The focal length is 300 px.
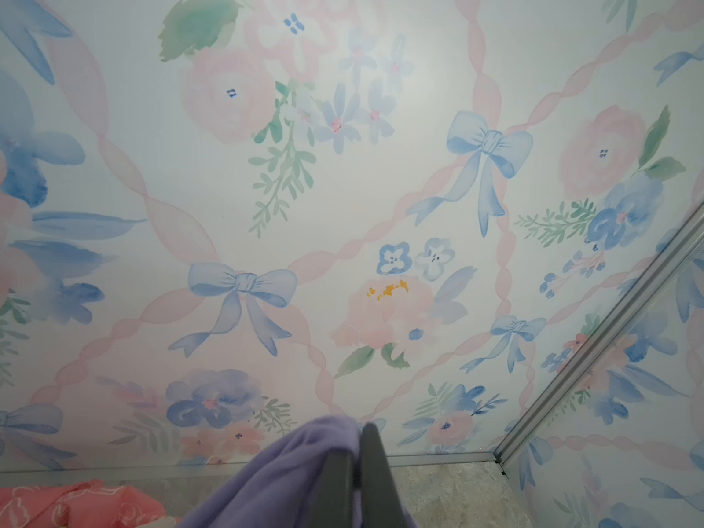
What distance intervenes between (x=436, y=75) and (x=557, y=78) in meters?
0.182

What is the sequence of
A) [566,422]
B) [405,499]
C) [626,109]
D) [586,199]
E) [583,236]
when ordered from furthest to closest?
1. [566,422]
2. [405,499]
3. [583,236]
4. [586,199]
5. [626,109]

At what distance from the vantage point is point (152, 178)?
13.19 inches

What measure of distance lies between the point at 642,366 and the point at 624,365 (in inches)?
1.21

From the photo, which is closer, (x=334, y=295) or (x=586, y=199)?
(x=334, y=295)

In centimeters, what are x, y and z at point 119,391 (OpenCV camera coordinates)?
(-35.1, 18.0, 44.5)

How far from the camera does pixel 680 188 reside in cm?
54.6

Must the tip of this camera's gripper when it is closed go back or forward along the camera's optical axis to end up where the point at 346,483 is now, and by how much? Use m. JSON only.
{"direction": "back", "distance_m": 0.026}

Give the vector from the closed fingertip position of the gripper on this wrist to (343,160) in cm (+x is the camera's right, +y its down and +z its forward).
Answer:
(-1.2, -17.6, 28.8)

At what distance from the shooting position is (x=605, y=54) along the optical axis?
1.325ft

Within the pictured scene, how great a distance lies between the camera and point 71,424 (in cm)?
44.7

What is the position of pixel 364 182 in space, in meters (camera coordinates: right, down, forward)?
(0.016, -0.102, 0.400)

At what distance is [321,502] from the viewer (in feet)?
0.204

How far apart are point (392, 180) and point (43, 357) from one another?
0.515 m

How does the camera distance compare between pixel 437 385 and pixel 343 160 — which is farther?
pixel 437 385

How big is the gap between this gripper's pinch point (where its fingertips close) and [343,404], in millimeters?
547

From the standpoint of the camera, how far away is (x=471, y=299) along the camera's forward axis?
553mm

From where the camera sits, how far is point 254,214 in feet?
1.251

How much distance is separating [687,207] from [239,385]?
2.965 ft

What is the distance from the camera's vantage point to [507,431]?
824 millimetres

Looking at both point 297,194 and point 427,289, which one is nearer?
point 297,194

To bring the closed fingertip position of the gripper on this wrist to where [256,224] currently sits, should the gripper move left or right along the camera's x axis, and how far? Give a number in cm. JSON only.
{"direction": "left", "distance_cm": 12.5}

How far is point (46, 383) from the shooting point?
0.409m

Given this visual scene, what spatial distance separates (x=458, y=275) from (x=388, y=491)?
48.9 centimetres

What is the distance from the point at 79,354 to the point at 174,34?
1.300 ft

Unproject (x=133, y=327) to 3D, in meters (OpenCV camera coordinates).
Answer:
(-0.301, 0.082, 0.407)

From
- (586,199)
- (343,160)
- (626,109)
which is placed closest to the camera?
(343,160)
